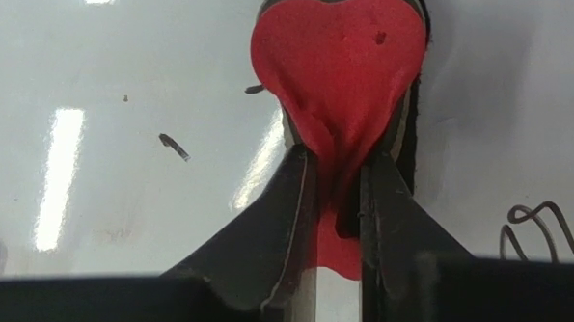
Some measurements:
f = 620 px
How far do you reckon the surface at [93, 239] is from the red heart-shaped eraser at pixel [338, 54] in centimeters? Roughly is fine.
10cm.
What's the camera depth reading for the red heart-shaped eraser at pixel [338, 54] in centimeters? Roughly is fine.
13cm.
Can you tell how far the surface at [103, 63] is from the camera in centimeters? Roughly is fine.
17cm.
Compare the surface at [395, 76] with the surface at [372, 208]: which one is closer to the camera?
The surface at [372, 208].
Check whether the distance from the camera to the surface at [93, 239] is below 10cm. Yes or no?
No.
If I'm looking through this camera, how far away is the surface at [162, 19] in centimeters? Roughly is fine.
16cm.
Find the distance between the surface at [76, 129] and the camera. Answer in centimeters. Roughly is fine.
17cm.
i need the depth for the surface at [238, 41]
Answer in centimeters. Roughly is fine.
16cm.
